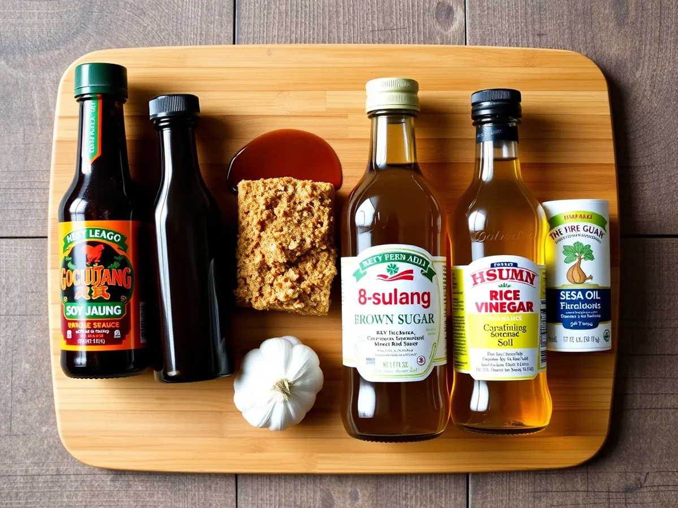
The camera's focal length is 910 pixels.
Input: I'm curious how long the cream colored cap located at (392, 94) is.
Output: I'd put the cream colored cap located at (392, 94) at 3.1 centimetres.
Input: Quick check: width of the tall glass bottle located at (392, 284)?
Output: 6.4 centimetres, roughly.
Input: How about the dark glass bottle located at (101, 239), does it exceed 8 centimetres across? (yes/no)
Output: No
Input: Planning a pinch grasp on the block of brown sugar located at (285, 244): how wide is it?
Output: Something like 6.2 centimetres.
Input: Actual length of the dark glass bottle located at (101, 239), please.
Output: I'd put the dark glass bottle located at (101, 239) at 19.6 centimetres.
